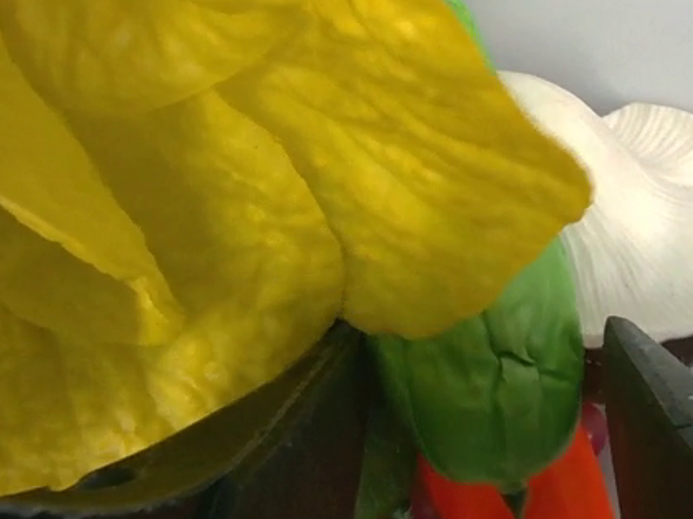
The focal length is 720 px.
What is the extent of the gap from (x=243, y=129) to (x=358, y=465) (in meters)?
0.067

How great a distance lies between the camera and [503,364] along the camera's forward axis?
0.389 feet

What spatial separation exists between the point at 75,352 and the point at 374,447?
66 millimetres

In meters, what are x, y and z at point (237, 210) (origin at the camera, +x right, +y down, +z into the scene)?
(-0.015, -0.007, 0.106)

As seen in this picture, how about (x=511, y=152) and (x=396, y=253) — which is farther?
(x=396, y=253)

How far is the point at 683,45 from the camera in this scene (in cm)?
15.0

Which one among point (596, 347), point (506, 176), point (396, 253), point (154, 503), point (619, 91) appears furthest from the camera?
point (619, 91)

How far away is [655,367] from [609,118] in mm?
93

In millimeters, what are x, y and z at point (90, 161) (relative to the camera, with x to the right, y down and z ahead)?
(-32, -13, 101)

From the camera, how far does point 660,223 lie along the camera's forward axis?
6.10 inches

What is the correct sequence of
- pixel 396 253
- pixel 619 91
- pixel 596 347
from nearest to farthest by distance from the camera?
1. pixel 396 253
2. pixel 596 347
3. pixel 619 91

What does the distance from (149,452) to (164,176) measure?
0.119ft

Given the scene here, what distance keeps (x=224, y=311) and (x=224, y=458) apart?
0.104 ft

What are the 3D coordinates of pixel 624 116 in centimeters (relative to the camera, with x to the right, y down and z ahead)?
(7.2, -3.7, 17.5)

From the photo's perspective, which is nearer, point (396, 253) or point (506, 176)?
point (506, 176)

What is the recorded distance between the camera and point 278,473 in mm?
89

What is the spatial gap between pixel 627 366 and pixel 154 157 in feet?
0.261

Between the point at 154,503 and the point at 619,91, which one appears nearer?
the point at 154,503

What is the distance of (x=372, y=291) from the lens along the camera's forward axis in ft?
0.376

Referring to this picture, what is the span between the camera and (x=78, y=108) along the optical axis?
98 millimetres

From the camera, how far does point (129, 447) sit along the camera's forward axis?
121 mm

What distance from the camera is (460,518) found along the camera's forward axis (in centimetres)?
15.9

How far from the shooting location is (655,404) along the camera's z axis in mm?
93
